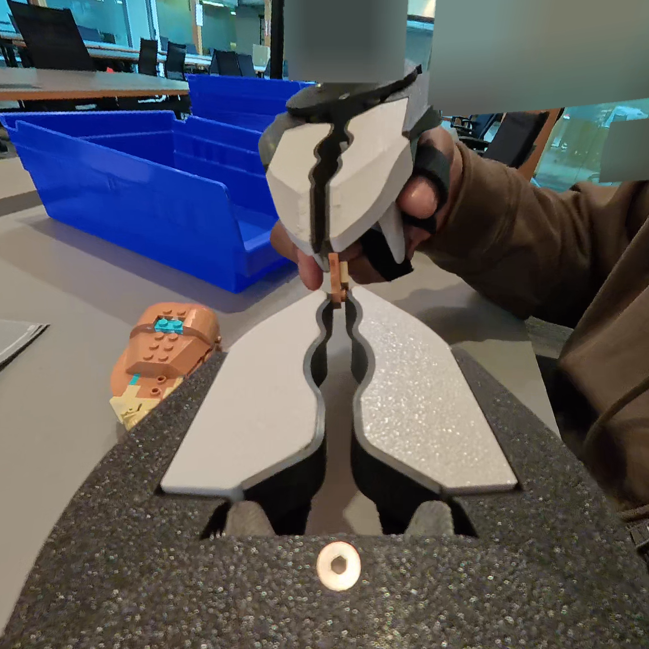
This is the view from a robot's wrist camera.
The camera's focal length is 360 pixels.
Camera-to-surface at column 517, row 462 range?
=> about 2.6 inches
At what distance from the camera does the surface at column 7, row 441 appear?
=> about 7.9 inches
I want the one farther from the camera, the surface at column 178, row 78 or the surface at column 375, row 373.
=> the surface at column 178, row 78
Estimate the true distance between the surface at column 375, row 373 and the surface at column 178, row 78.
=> about 247.7 inches
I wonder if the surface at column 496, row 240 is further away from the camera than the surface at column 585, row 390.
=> yes
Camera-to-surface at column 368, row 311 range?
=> about 4.4 inches
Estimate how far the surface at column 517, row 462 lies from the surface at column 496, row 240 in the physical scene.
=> about 10.2 inches
